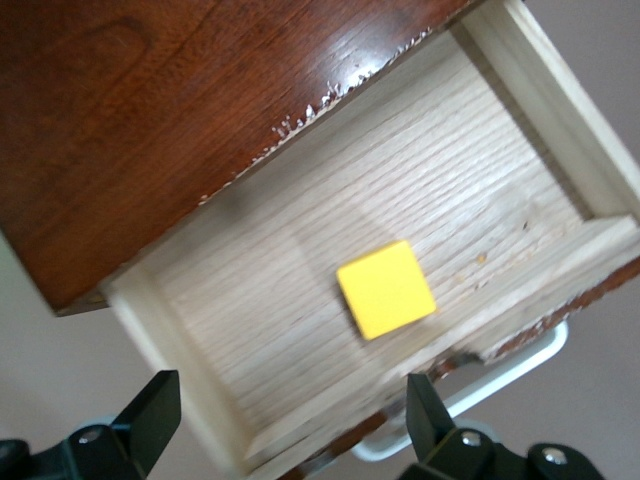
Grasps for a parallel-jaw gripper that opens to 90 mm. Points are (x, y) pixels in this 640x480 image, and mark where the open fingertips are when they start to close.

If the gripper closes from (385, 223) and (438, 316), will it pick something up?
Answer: Yes

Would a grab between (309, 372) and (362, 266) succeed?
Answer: No

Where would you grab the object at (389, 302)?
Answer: [[336, 303], [430, 263]]

